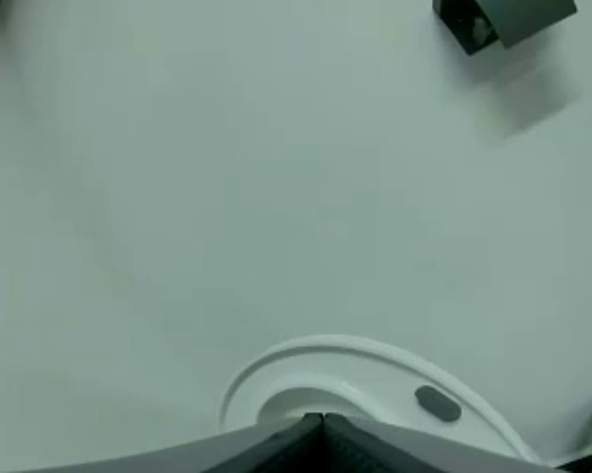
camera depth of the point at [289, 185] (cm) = 57.6
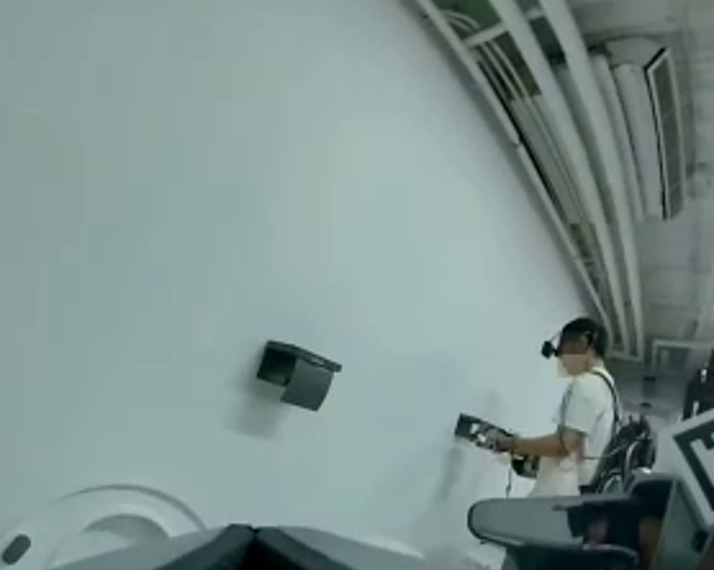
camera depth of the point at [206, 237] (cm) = 82.7
